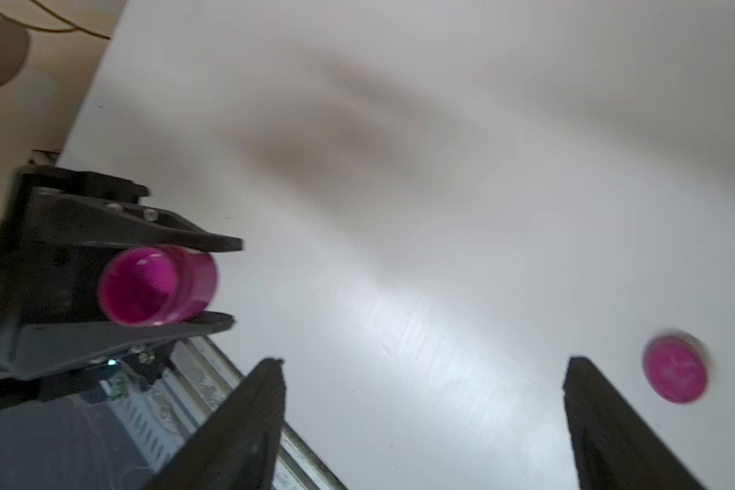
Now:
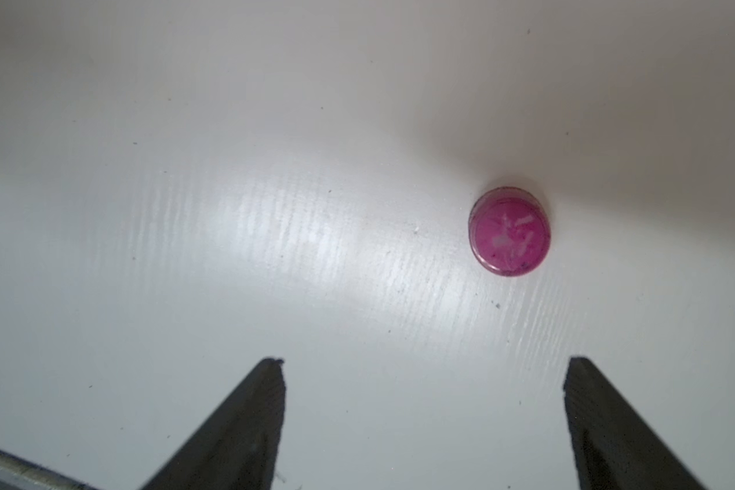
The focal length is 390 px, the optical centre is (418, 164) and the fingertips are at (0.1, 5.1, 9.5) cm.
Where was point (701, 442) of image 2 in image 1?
out of view
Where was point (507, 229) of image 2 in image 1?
[674, 366]
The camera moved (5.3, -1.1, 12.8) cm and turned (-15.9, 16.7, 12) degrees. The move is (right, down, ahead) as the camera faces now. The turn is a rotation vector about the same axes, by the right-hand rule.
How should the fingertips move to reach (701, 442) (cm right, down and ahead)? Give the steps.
In image 1: out of view, so can't triangulate
Estimated depth ≈ 17.6 cm
Right of the camera ≈ 12.8 cm
Down from the camera ≈ 11.7 cm
From the fingertips = (right, down, depth) − fingertips = (12.8, 11.7, 17.6) − (0.1, 5.1, 9.5) = (12.7, 6.6, 8.1) cm
Between the fingers? no
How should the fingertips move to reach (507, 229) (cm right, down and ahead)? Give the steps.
In image 1: (674, 366)
Lens distortion: small, but non-square pixels can throw off triangulation
Estimated depth ≈ 15.9 cm
Right of the camera ≈ 3.6 cm
Down from the camera ≈ 2.5 cm
From the fingertips = (right, down, depth) − fingertips = (3.6, 2.5, 15.9) − (0.1, 5.1, 9.5) = (3.5, -2.6, 6.4) cm
Between the fingers? no
